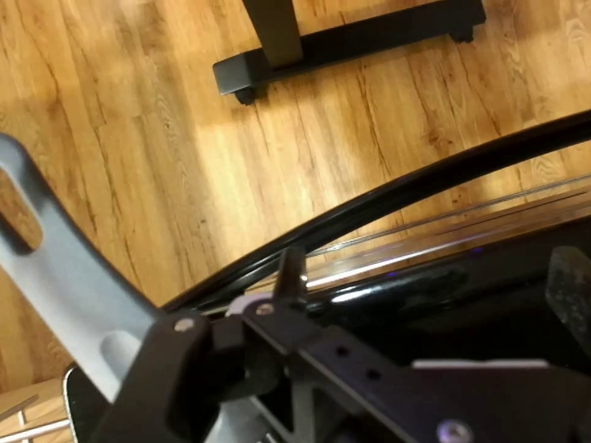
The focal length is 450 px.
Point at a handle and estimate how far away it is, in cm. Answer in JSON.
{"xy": [98, 315], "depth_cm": 14.8}
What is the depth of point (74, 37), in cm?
114.9
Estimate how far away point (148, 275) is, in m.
1.137
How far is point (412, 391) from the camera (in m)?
0.079
